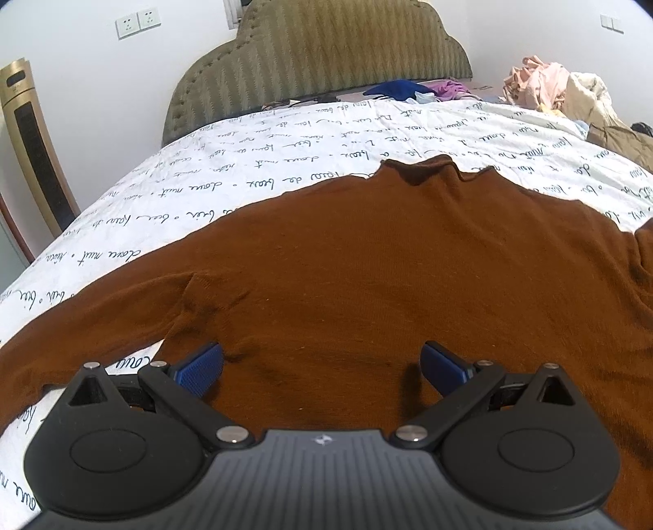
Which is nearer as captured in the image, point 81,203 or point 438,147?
point 438,147

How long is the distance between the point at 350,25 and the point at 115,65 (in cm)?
108.1

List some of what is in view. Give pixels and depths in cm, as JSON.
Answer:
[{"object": "brown sweater", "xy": [367, 265], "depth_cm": 23.1}, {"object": "bed", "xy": [171, 204], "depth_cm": 35.1}, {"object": "padded green headboard", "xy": [326, 53], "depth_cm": 116.2}]

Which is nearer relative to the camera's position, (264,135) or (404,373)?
(404,373)

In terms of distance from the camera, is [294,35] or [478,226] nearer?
[478,226]

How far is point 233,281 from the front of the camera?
0.230m

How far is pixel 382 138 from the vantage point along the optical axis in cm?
46.8

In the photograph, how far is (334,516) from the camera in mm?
38

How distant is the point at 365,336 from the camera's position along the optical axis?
18.1 centimetres

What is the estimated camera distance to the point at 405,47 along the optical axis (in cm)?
137.0

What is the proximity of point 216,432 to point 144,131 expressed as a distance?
48.99 inches

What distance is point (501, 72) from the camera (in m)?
1.626

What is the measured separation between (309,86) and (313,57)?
14.5 cm

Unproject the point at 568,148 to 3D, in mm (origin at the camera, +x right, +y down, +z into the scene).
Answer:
(443, -217, 379)

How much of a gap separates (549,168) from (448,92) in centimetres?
87.9

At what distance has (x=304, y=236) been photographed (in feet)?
0.878

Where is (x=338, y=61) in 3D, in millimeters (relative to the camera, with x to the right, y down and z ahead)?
(78, -1002, 1218)

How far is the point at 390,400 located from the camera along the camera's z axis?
14.6cm
